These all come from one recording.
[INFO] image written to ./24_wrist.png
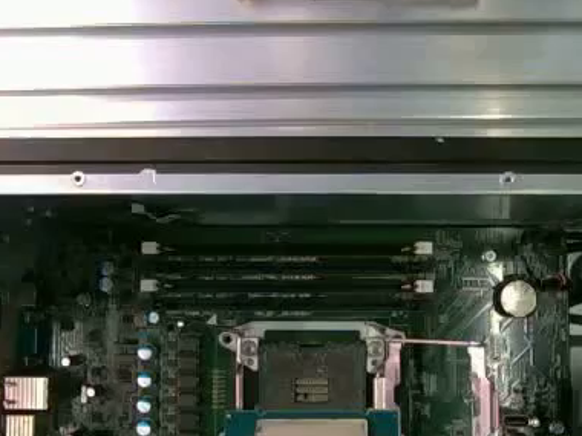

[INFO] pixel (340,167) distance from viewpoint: 0.196 meters
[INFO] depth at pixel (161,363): 0.331 meters
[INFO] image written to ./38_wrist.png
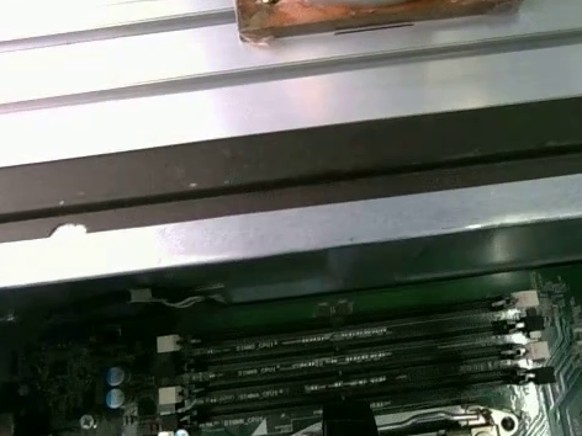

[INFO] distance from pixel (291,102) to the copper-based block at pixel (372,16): 0.065 meters
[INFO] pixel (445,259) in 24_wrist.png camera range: 0.341 meters
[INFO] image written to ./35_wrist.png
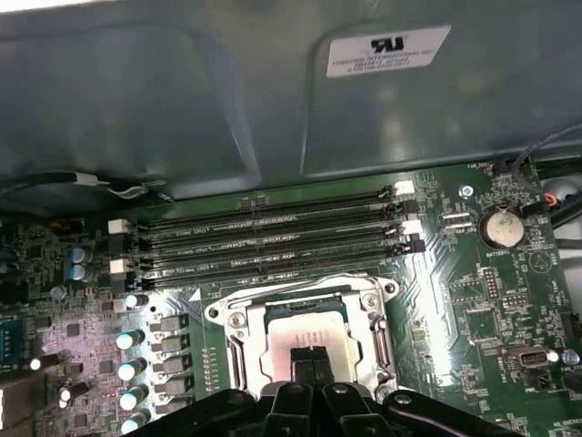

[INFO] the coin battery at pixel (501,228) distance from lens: 0.192 meters
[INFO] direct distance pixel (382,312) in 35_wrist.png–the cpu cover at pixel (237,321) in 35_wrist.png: 0.074 meters
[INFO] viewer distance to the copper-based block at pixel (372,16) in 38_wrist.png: 0.265 meters
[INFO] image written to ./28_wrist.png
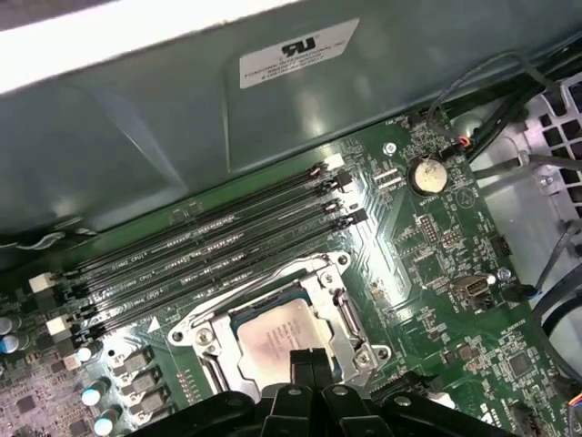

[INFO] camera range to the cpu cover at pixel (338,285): 0.191 meters
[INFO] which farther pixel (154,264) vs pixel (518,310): Pixel (518,310)
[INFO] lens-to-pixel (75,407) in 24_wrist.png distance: 0.328 meters
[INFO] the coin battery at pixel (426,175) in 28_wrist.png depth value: 0.203 meters
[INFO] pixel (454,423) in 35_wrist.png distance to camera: 0.094 meters
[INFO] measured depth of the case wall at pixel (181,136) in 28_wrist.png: 0.108 meters
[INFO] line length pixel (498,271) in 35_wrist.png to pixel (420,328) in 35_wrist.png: 0.054 meters
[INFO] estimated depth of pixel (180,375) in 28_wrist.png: 0.179 meters
